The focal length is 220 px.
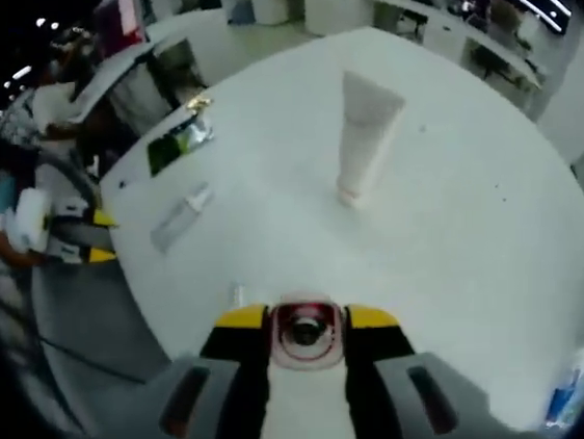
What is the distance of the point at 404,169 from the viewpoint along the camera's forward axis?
315mm

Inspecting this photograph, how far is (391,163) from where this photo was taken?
32.1cm

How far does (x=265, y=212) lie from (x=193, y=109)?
1.129ft

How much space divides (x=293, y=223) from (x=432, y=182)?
23.7 cm

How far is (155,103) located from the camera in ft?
4.33

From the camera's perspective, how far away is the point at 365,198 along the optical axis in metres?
0.29

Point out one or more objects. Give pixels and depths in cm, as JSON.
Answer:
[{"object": "red cap", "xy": [307, 333], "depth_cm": 8.5}, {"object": "green packet", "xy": [179, 141], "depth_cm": 38.7}, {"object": "white tube", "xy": [366, 133], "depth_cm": 18.0}]

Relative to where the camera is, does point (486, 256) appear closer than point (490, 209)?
Yes

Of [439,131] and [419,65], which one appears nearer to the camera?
[439,131]

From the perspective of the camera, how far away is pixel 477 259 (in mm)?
241

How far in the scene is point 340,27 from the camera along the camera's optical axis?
1.76m

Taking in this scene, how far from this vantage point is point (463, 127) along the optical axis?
1.144 ft

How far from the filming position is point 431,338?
211mm

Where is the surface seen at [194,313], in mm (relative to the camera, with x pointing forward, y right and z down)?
(256, -134, 129)

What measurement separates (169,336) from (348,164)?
33.3cm

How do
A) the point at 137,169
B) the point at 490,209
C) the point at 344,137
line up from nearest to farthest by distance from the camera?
the point at 344,137, the point at 490,209, the point at 137,169

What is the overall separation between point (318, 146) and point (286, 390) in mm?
367

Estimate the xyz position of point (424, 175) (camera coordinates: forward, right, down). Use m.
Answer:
(0.307, 0.218, -0.072)
